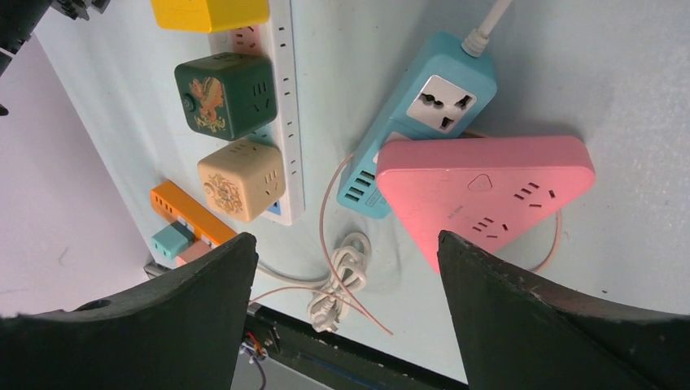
Working leftmost-first in the camera view, which should be grasped before the other, the pink power strip or the yellow cube seen at (240, 170)?
the yellow cube
Drawing a vertical divider line midway between the pink power strip and the yellow cube seen at (240, 170), which side of it is the yellow cube seen at (240, 170) on, left or right?
left
Gripper shoves the plug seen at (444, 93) sideways, camera view: which way does it go, right or left?
right
